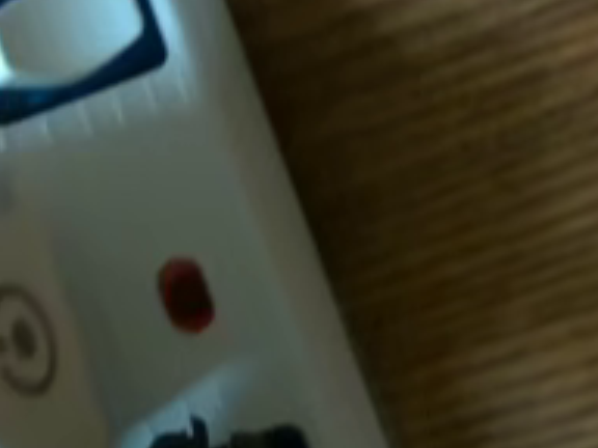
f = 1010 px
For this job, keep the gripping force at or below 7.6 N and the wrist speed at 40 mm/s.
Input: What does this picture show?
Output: It is a blurry close-up of a pale plastic-looking object with a red oval spot, a ring-shaped mark and a blue-edged part, lying on a brown wood-grain surface.
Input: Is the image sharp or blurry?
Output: The image is blurry.
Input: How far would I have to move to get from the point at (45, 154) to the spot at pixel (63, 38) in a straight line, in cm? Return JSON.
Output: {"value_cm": 1.2}
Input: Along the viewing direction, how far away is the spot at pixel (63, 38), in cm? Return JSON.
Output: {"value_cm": 10.4}
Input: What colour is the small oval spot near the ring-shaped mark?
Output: The small oval spot is red.
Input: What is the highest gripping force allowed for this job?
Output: The highest gripping force allowed is 7.6 N.
